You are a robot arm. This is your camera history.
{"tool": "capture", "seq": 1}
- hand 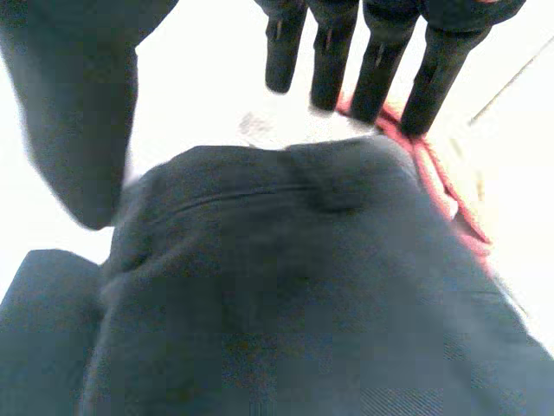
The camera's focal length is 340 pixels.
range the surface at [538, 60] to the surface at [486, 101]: 12 cm.
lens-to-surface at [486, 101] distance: 78 cm.
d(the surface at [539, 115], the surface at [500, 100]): 11 cm.
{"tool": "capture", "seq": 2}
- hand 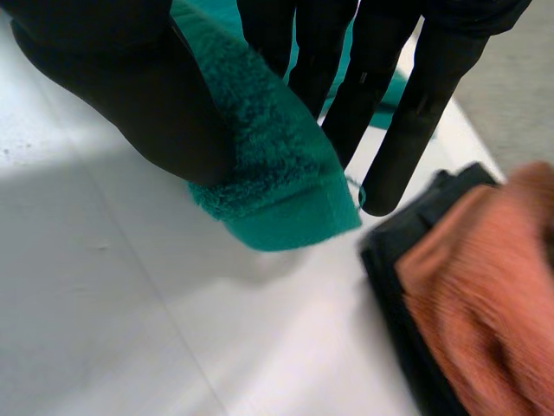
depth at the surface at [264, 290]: 17 cm.
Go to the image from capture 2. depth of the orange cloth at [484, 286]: 13 cm.
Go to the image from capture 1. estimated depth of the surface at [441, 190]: 42 cm.
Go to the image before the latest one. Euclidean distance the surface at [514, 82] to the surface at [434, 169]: 52 cm.
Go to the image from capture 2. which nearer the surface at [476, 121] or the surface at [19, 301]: The surface at [19, 301].
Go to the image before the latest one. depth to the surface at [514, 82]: 76 cm.
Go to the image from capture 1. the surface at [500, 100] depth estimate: 77 cm.
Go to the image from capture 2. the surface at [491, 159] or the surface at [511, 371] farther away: The surface at [491, 159].
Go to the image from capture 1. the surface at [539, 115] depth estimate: 68 cm.
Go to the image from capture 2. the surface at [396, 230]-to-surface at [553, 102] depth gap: 25 cm.
